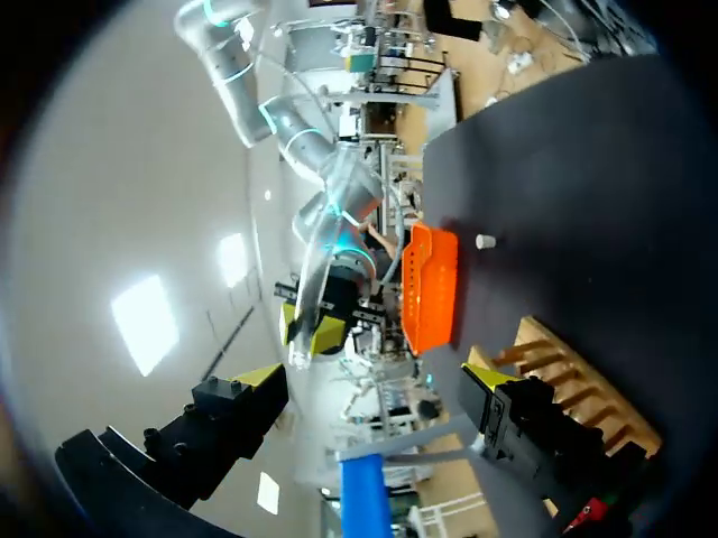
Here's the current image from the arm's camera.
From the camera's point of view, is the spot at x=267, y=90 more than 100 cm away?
Yes
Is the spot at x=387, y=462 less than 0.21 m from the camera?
No
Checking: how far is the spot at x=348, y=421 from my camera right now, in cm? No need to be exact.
~254 cm
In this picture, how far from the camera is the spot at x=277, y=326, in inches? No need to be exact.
~164 in
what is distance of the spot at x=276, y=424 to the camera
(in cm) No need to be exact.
~343 cm
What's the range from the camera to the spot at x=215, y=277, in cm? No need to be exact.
~242 cm
